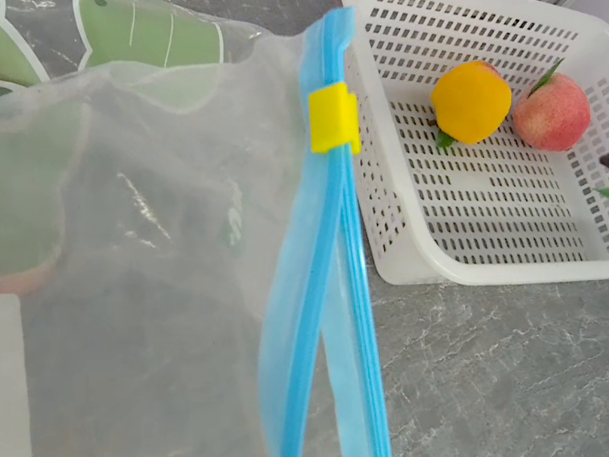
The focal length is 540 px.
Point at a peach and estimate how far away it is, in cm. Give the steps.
Pixel: (552, 115)
Edge pixels: (530, 90), (577, 142)
Span in the image = sqrt((577 - 530)^2 + (142 - 90)^2) = 70 px
True span: about 6.7 cm
Depth = focal length * true span / span in the image = 540 * 6.7 / 70 = 51.7 cm
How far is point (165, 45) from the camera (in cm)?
35.9
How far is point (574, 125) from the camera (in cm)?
54.0
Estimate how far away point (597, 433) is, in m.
0.473
